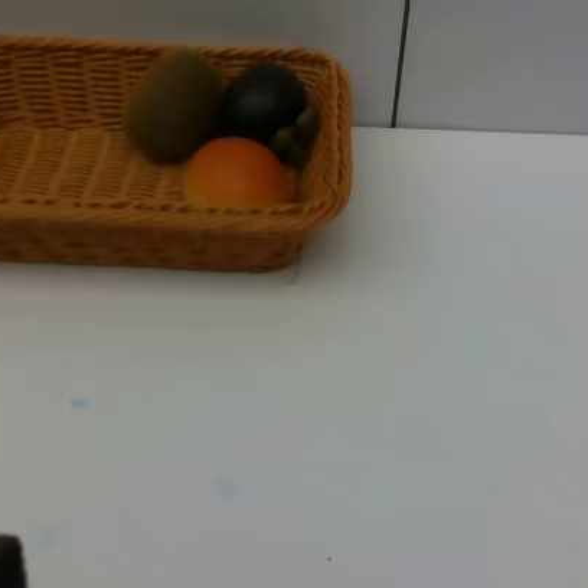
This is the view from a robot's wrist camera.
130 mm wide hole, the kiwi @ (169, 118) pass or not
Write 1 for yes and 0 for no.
1
